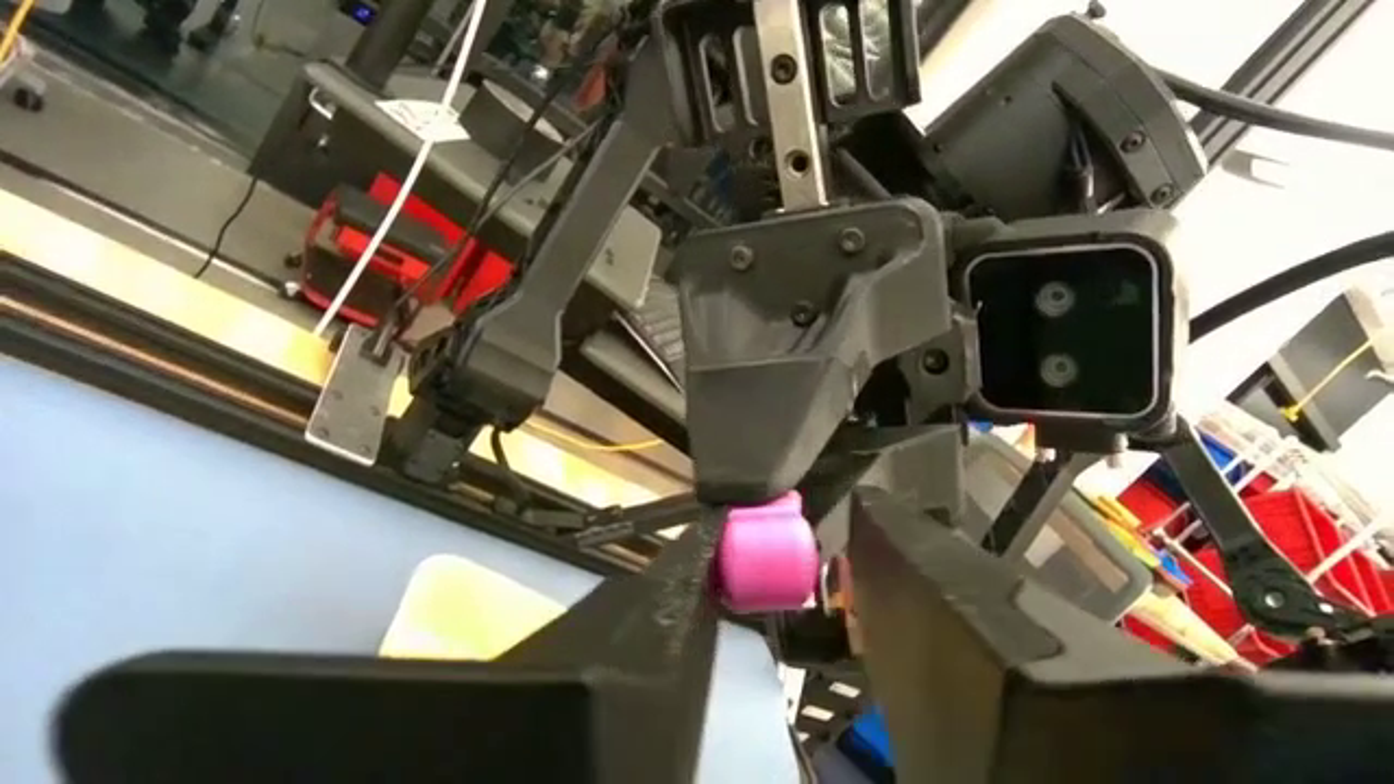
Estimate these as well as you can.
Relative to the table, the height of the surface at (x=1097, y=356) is 36.9 centimeters.
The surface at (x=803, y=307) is 33.4 centimeters above the table.
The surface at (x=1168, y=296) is 38.9 centimeters above the table.
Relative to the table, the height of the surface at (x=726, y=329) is 32.1 centimeters.
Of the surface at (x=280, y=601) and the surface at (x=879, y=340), the surface at (x=280, y=601) is lower.
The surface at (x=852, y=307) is 34.2 centimeters above the table.
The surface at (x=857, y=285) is 34.6 centimeters above the table.
